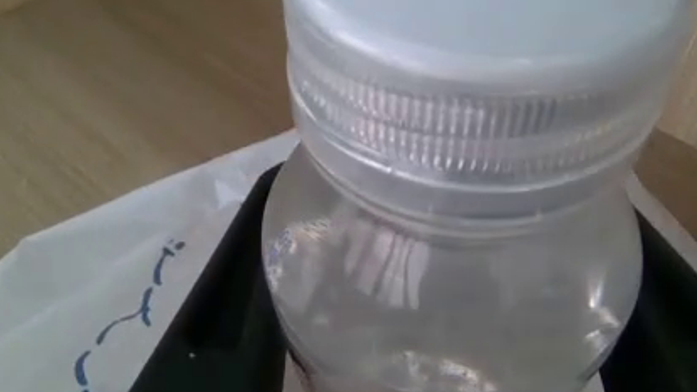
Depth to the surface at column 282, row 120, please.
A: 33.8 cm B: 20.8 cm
A
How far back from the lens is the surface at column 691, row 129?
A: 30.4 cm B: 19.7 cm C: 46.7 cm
A
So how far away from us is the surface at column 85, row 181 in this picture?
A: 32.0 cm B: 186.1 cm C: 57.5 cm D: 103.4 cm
A
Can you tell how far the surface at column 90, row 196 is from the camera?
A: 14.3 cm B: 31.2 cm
B
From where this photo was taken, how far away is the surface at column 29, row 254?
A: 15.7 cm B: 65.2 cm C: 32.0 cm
A
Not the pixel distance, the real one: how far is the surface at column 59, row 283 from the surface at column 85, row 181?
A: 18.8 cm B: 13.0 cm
A
